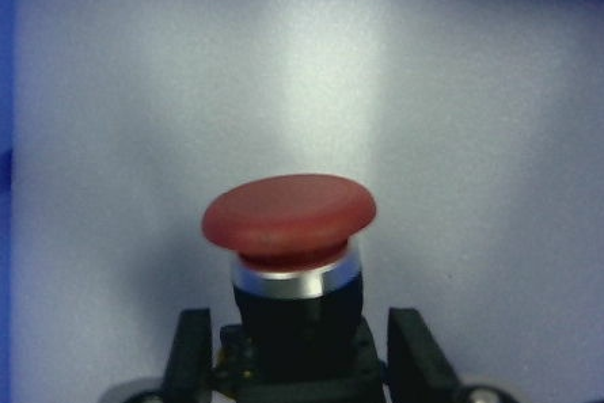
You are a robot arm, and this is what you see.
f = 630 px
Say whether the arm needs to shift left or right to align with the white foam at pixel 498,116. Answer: right
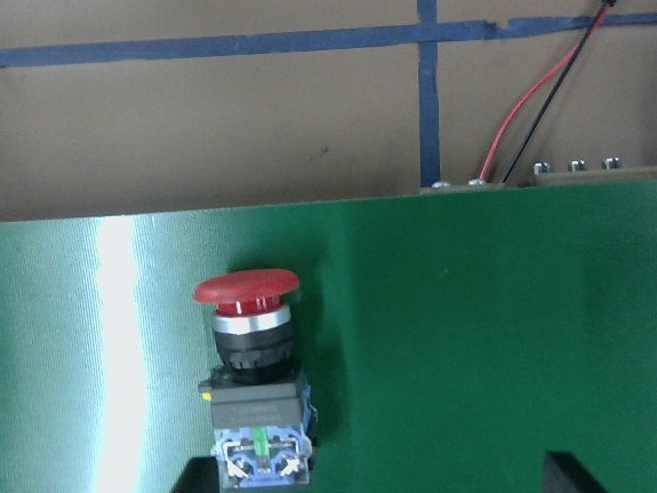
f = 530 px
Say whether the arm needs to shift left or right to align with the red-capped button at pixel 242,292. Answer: left
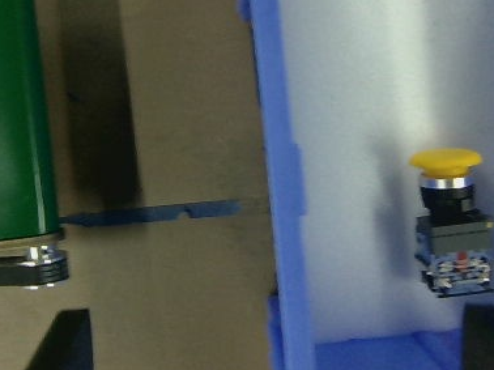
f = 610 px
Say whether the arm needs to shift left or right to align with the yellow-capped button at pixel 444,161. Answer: right
